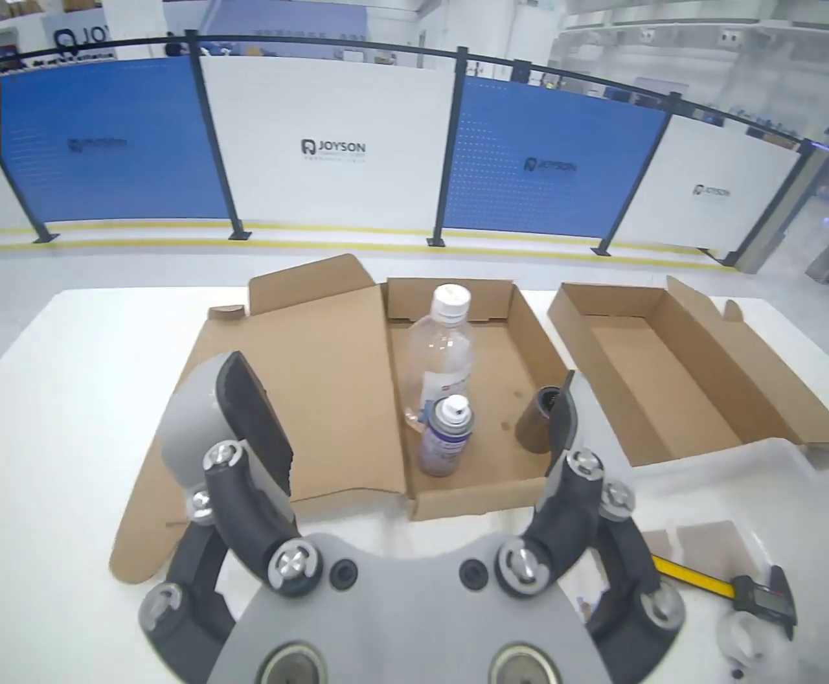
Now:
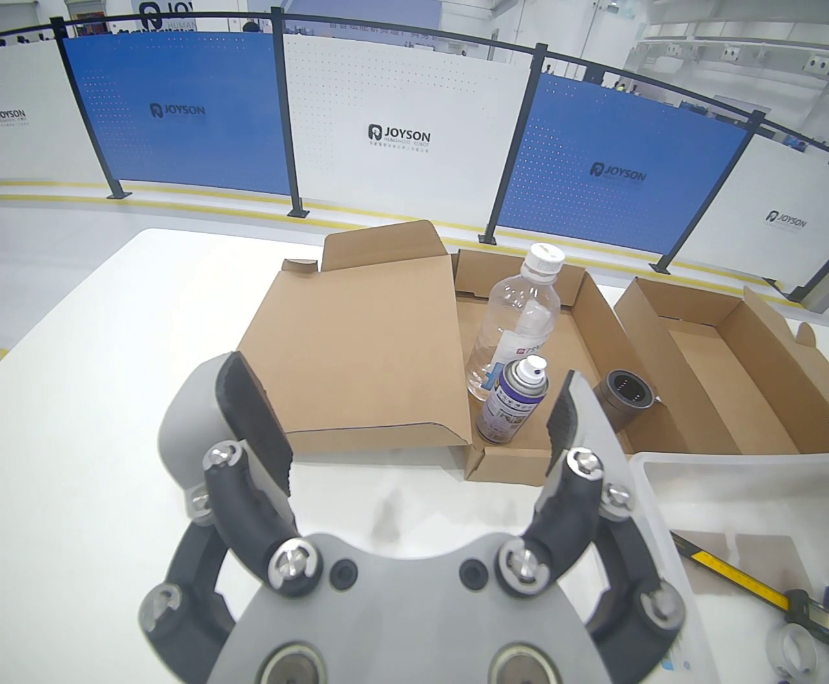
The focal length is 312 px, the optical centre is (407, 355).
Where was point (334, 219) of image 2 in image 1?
[277, 238]
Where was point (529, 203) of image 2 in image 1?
[471, 202]
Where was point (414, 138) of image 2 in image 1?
[349, 150]
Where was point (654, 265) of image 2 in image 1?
[595, 249]
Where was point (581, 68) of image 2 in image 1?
[508, 68]
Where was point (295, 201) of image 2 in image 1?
[235, 224]
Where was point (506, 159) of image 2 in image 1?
[443, 163]
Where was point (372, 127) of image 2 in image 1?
[304, 142]
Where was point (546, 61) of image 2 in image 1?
[471, 64]
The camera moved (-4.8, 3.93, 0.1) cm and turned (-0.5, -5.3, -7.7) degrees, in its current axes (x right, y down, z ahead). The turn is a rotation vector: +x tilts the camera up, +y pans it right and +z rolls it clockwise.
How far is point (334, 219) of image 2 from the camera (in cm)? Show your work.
Match in image 1: (277, 238)
Lens distortion: small
Without the rotation = (277, 238) rotated by (0.5, 5.3, 7.7) degrees = (326, 225)
Disparity in x = 326 − 334 = -8 px, too small to triangulate
Depth ≈ 226.1 cm
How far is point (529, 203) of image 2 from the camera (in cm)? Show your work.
Match in image 1: (471, 202)
Lens distortion: small
Without the rotation = (471, 202) rotated by (0.5, 5.3, 7.7) degrees = (523, 207)
Disparity in x = 523 − 529 = -6 px, too small to triangulate
Depth ≈ 217.8 cm
